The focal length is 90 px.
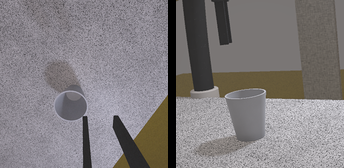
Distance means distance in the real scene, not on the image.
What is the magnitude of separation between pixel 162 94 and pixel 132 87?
104mm

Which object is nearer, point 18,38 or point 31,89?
point 18,38

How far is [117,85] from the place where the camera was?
292 millimetres

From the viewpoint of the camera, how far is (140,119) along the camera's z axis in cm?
32.7

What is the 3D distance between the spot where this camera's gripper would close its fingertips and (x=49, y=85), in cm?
22.0

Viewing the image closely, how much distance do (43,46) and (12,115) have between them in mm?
254

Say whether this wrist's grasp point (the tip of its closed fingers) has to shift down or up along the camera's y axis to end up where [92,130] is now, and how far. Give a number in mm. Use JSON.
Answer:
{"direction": "down", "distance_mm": 123}

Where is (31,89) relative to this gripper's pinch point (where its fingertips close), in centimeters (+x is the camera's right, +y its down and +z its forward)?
(-18.4, -2.9, 17.8)

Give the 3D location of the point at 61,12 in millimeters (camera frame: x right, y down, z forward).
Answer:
(-57, -181, 237)

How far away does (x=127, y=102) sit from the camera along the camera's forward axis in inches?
12.16

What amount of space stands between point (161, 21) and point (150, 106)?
0.819 feet

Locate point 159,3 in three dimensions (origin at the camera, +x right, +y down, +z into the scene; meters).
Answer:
(0.192, -0.202, 0.235)

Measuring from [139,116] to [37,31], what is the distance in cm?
41.2

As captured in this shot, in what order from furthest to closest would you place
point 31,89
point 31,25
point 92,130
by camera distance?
point 92,130
point 31,89
point 31,25

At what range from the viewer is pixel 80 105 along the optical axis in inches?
10.37

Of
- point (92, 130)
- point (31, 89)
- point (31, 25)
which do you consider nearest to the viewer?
point (31, 25)

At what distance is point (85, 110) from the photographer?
0.22m

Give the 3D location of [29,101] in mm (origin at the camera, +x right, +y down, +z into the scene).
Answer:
(-176, 58, 303)

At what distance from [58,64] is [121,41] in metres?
0.19

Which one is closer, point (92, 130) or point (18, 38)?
point (18, 38)

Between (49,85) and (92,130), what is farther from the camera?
(92,130)

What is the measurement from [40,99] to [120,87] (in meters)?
0.26

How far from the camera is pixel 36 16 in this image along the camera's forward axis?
0.24m

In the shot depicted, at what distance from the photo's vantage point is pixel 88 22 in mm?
243

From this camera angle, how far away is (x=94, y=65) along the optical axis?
274mm

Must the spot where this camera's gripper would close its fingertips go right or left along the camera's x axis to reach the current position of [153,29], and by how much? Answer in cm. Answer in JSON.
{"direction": "right", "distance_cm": 16.6}

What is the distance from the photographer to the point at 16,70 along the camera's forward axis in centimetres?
27.5
